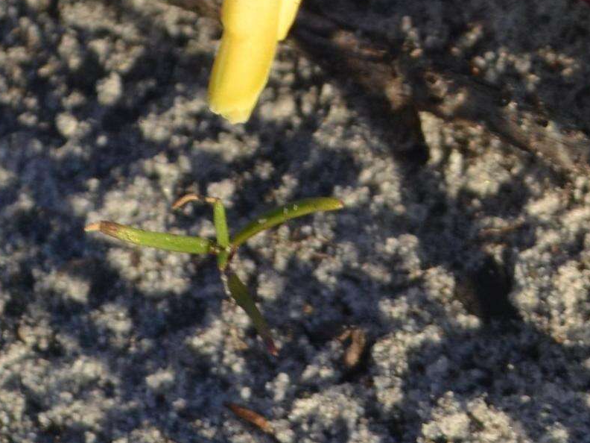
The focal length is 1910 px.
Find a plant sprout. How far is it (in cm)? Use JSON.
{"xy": [220, 245], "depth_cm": 14.0}
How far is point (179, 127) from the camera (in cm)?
14.7
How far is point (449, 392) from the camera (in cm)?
13.9
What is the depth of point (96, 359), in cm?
14.2
